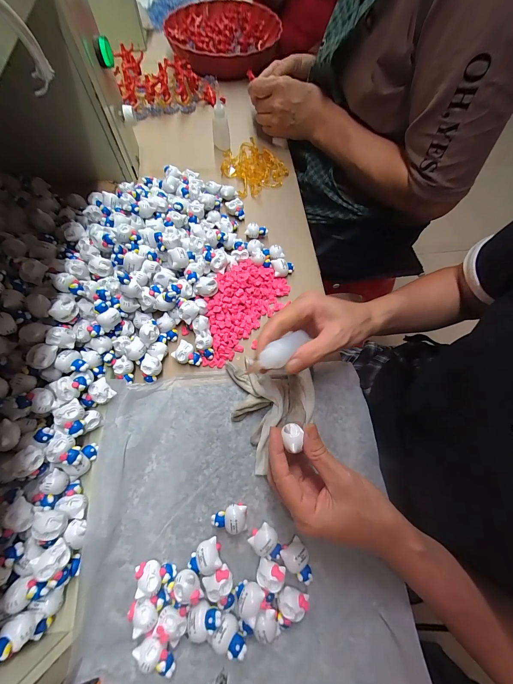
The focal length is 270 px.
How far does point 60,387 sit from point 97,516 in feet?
0.43

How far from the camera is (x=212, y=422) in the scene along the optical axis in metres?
0.32

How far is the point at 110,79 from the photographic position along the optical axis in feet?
1.21

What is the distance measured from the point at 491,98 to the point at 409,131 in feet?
0.27

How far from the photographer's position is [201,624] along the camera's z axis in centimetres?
23.5

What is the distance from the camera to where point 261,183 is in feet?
1.50

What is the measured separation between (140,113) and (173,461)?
24.54 inches

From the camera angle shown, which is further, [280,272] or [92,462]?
[280,272]

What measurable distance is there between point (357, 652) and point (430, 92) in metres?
0.57

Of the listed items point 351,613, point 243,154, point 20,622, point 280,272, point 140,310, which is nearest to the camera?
point 20,622

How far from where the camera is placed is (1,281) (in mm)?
271

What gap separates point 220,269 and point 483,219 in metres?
1.37

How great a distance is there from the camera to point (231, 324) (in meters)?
0.35

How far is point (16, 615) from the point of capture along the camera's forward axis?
21.5cm

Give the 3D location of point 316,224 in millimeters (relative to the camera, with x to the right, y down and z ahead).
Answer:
(120, -235, 537)

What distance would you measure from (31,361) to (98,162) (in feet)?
1.05

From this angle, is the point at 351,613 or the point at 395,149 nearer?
the point at 351,613

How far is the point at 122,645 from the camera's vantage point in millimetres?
239

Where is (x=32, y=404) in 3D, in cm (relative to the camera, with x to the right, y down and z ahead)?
(-21.4, 5.9, 25.7)

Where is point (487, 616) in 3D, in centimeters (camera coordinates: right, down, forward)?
(18.3, 21.7, 21.3)

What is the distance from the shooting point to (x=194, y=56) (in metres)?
0.53

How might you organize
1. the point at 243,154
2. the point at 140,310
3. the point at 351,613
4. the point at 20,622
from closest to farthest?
the point at 20,622 → the point at 351,613 → the point at 140,310 → the point at 243,154

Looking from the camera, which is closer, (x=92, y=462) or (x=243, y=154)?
(x=92, y=462)
